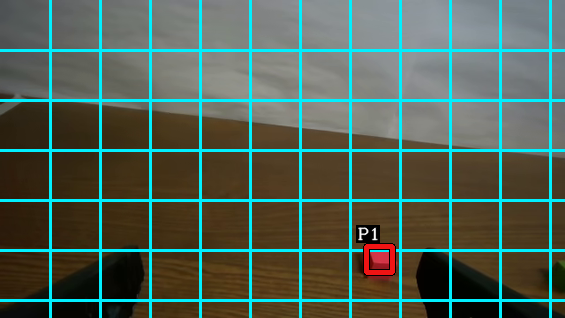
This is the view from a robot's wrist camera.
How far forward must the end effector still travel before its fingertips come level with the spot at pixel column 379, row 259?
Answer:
15.6 cm
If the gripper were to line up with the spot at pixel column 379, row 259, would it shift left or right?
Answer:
right
